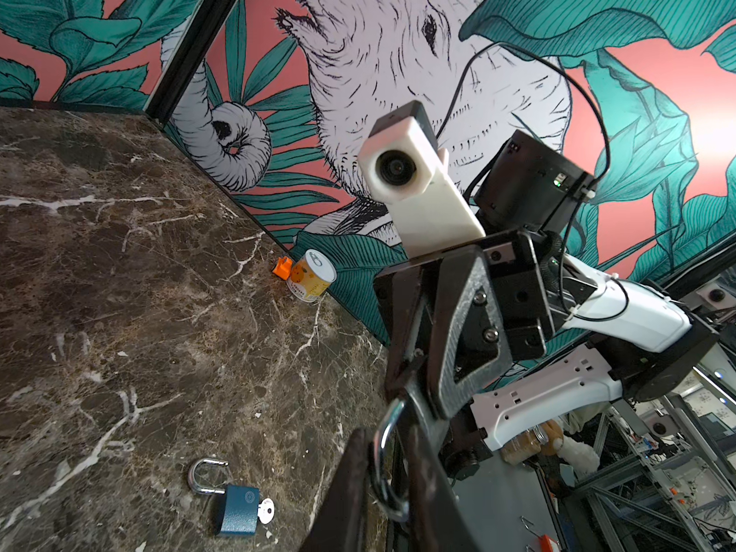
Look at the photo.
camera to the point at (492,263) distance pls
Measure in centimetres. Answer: 18.0 centimeters.
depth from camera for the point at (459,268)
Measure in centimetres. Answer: 16.0 centimeters.
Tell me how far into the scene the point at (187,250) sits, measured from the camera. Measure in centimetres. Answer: 48.2 centimeters.
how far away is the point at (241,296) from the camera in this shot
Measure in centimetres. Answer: 50.3 centimeters.
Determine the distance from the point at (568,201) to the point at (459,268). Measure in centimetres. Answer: 11.9 centimeters.
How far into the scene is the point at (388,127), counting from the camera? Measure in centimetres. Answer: 15.7 centimeters.
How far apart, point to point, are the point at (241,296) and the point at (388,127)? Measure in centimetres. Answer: 41.6 centimeters.
